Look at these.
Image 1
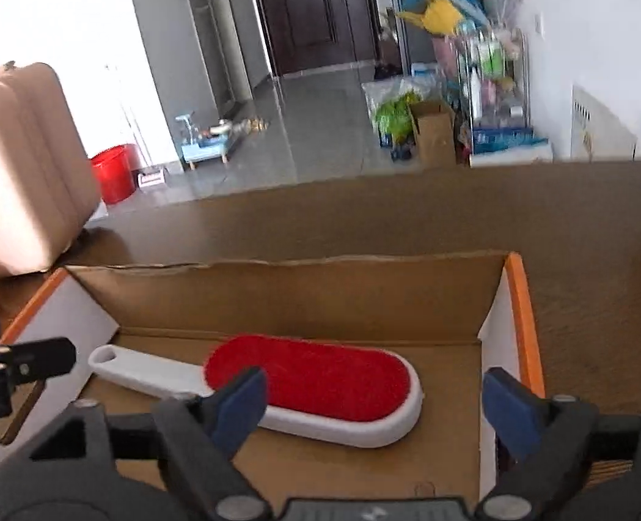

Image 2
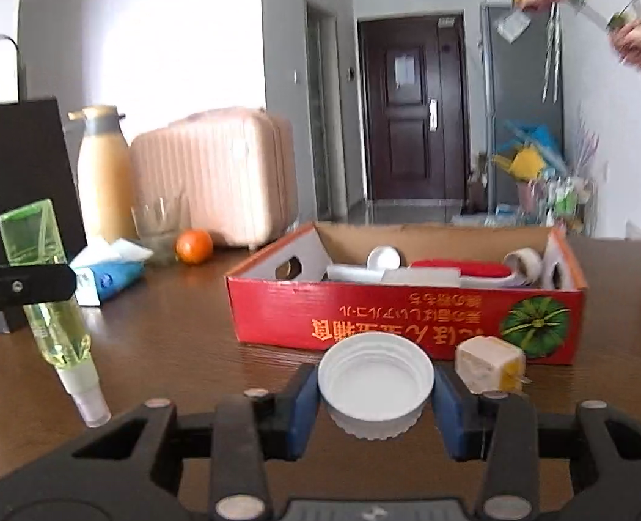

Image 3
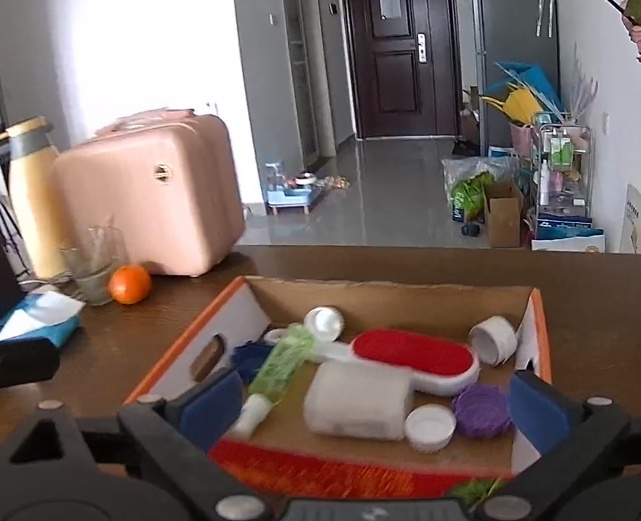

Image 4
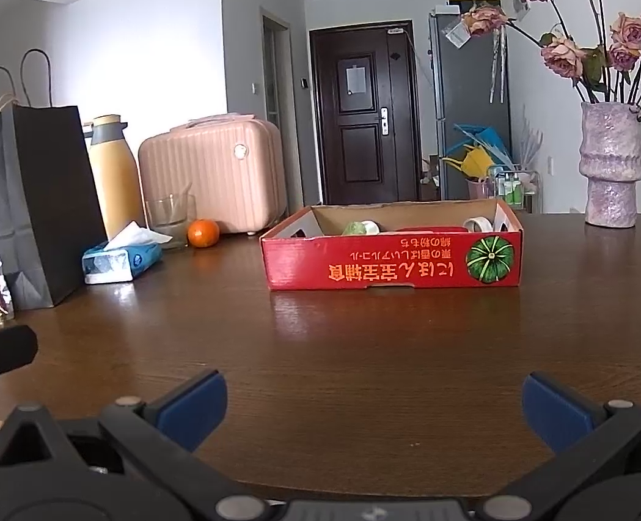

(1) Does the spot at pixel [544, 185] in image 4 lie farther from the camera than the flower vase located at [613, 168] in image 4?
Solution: Yep
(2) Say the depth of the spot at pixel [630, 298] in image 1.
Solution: 26.0 cm
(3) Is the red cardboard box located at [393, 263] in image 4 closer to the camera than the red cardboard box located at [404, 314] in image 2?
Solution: Nope
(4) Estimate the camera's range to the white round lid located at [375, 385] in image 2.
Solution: 12.5 cm
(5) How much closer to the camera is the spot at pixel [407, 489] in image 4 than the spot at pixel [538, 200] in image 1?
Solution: 14.1 cm
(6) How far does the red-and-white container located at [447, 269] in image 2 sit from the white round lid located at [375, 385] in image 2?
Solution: 37.1 cm
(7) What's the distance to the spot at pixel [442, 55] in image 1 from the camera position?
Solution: 227.5 cm
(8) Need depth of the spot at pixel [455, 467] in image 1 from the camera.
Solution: 20.2 cm
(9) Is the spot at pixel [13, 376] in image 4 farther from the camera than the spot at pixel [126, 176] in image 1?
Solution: Nope
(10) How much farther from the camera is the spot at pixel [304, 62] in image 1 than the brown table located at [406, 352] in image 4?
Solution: 402.3 cm
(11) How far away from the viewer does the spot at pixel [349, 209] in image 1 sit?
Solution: 43.4 cm
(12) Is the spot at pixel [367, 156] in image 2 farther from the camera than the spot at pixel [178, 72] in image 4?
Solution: Yep
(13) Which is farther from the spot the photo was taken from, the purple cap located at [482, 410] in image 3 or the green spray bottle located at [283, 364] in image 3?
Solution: The green spray bottle
